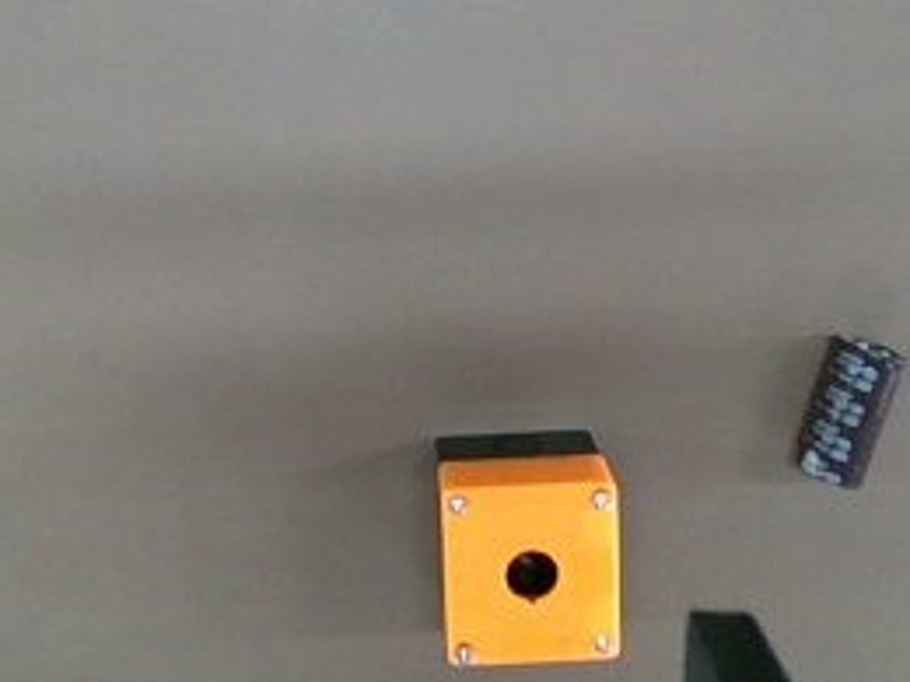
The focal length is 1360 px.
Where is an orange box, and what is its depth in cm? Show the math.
Position in the image: (526, 498)
Opposite edges: (526, 434), (532, 661)
Span in pixels = sqrt((532 - 526)^2 + (661 - 434)^2) = 227 px
Physical span ≈ 9.6 cm
Distance from the camera = focal length * physical span / span in pixels = 1360 * 9.6 / 227 = 57.5 cm
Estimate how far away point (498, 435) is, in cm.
61.7
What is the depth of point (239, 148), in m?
0.595
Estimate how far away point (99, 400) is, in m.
0.611
